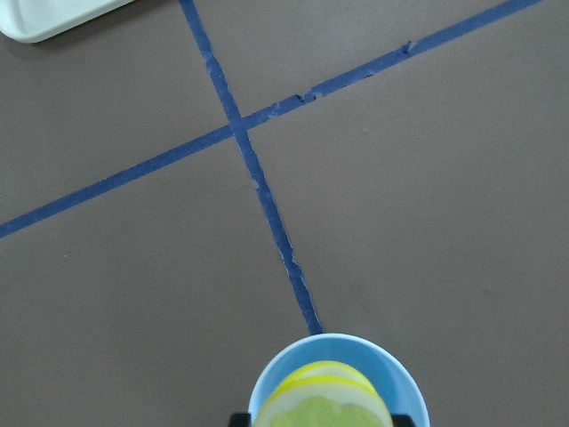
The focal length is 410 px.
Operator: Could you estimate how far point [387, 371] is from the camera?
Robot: 187 millimeters
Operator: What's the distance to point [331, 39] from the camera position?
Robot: 295 millimeters
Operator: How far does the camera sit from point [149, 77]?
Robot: 311 millimeters
